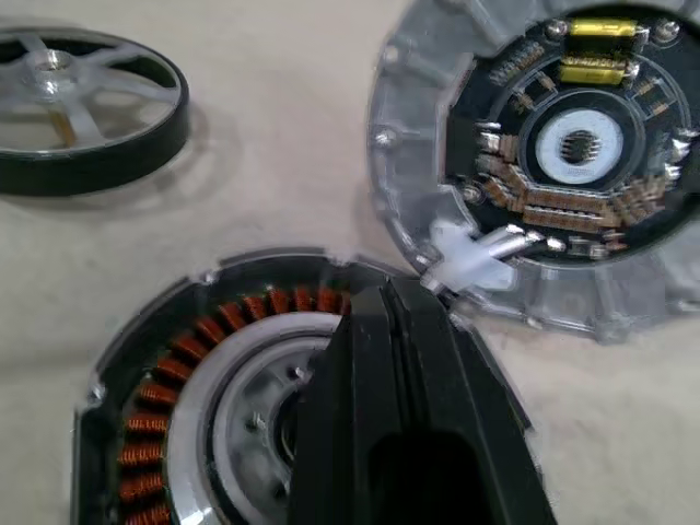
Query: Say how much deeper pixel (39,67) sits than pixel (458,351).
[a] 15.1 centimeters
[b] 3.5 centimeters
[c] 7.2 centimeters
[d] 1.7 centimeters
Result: [c]
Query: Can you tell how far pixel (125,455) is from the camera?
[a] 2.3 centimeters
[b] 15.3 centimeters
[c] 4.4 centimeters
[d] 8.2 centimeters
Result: [d]
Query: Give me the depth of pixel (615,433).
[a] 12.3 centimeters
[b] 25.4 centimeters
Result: [a]
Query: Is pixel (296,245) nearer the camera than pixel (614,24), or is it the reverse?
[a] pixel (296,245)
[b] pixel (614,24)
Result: [b]
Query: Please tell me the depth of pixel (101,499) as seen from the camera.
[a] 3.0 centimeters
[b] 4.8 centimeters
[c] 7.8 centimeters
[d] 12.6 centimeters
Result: [c]
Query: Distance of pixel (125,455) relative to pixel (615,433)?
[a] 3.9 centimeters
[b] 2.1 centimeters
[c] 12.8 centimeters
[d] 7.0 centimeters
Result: [c]
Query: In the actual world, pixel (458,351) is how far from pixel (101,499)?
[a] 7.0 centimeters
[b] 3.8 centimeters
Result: [a]
